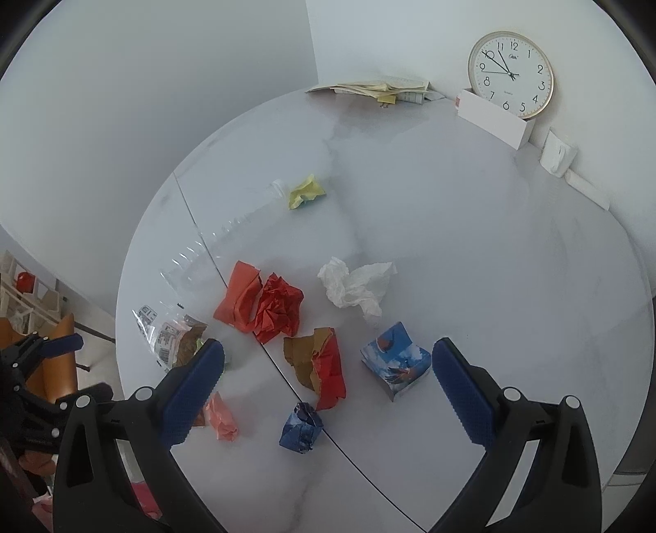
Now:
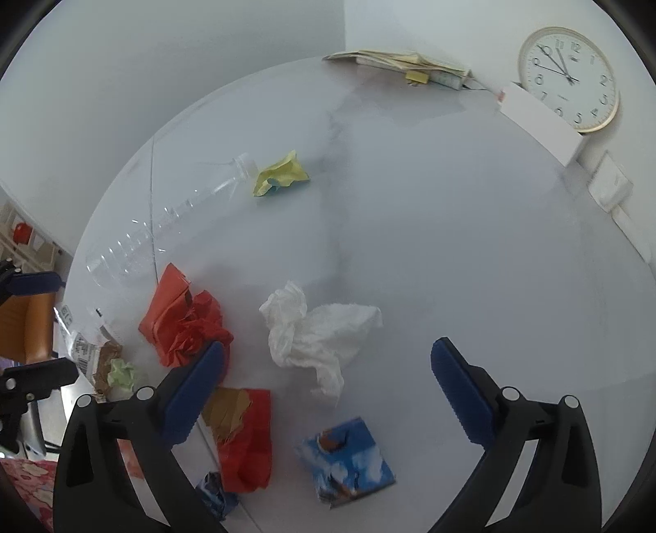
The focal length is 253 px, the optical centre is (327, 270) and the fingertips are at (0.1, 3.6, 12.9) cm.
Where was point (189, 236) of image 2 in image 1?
[245, 243]
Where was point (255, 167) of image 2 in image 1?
[287, 188]
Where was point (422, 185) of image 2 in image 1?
[405, 185]
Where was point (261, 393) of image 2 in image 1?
[330, 330]
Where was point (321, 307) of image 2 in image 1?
[356, 269]
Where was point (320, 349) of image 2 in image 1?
[363, 290]
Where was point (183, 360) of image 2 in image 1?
[274, 315]
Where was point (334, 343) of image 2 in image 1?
[371, 286]
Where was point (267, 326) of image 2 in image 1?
[325, 285]
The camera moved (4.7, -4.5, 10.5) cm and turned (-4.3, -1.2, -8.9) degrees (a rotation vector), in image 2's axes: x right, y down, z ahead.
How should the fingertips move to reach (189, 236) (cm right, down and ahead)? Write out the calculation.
Match in image 1: (245, 243)
Lens distortion: too large to triangulate
Depth by eye ≈ 24.6 cm
Right of the camera ≈ -15.1 cm
Down from the camera ≈ -3.6 cm
From the fingertips = (right, down, depth) - fingertips = (-15.1, -3.6, 24.6) - (0.1, 3.6, 12.9) = (-15.2, -7.2, 11.7) cm
Between the fingers? no
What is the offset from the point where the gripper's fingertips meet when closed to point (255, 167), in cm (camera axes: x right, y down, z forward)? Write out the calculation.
Match in image 1: (287, 188)
Lens distortion: too large to triangulate
Depth by eye ≈ 26.6 cm
Right of the camera ≈ -8.3 cm
Down from the camera ≈ -11.8 cm
From the fingertips = (right, down, depth) - fingertips = (-8.3, -11.8, 26.6) - (0.1, 3.6, 12.9) = (-8.4, -15.4, 13.7) cm
Between the fingers? no
